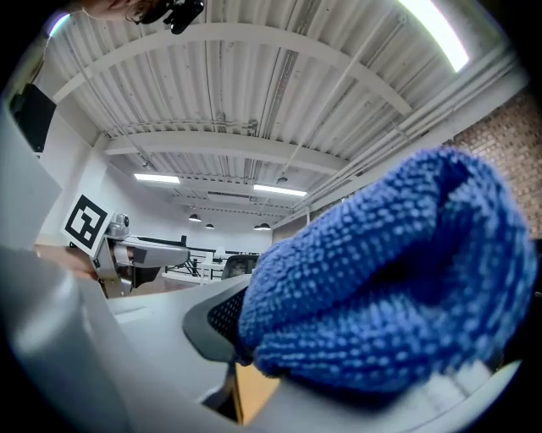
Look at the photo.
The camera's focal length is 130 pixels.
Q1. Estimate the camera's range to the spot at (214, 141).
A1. The spot at (214, 141) sits about 1.75 meters away.

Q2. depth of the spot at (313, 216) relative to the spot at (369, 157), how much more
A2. Around 2.20 meters deeper.

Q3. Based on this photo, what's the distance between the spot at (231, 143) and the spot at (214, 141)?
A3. roughly 0.27 meters

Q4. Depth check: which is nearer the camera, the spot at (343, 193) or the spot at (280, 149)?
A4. The spot at (280, 149), it seems.

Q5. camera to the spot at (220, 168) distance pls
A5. Roughly 2.83 meters from the viewpoint.

